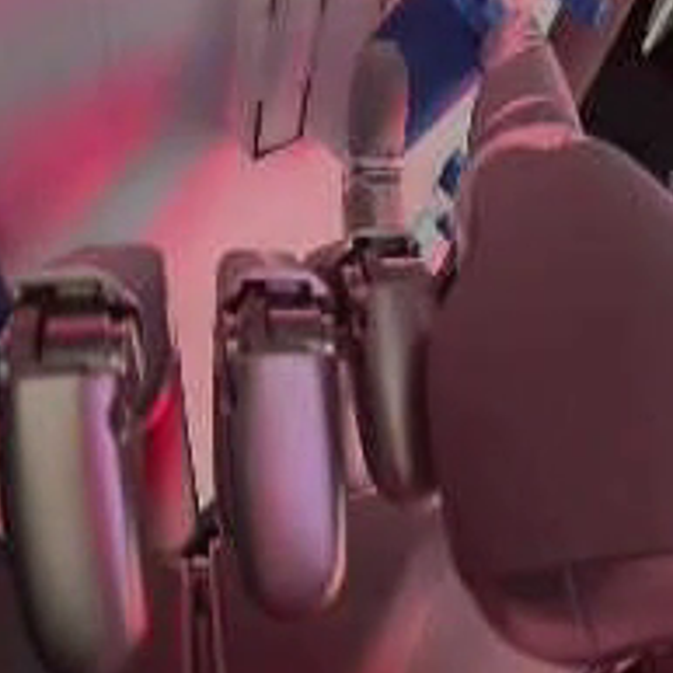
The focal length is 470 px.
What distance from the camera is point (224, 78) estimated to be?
120mm

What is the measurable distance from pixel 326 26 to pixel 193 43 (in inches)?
1.47

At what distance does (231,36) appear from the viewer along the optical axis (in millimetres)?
112

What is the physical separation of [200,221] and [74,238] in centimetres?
4.4

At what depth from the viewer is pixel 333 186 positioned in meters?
0.199

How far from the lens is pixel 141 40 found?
0.311ft

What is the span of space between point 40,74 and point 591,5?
0.223m

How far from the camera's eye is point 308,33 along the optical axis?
0.383ft

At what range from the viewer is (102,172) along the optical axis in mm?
111

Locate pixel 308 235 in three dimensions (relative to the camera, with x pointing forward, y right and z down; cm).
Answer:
(20.9, -1.3, -3.6)

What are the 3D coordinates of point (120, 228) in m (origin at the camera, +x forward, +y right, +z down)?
(0.127, -0.062, -0.022)

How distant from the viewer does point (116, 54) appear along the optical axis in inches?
3.65

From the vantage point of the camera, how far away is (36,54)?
0.079 meters

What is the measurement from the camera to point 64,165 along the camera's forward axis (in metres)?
0.101

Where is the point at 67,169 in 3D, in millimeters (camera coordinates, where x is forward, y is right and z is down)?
(102, -66, -28)

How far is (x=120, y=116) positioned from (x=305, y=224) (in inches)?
4.19
